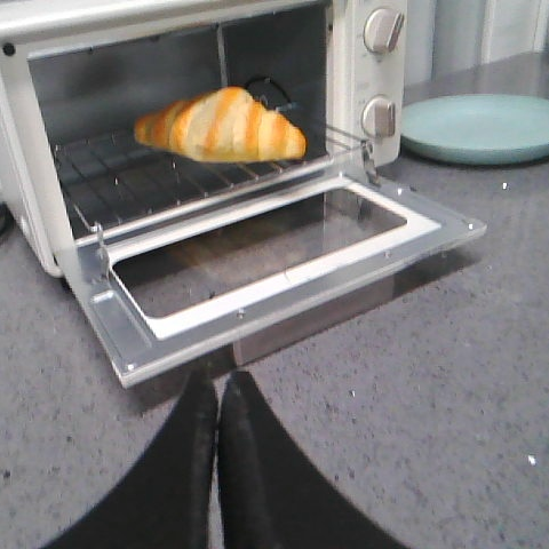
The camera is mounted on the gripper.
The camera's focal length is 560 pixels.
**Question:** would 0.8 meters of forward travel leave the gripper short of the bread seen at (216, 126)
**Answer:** no

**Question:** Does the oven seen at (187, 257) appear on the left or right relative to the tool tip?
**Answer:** My answer: left.

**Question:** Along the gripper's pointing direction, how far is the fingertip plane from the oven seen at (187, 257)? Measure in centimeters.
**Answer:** About 36.2 centimeters.

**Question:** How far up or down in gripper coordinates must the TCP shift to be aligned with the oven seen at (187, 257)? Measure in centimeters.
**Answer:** Shift 10.5 centimeters down.

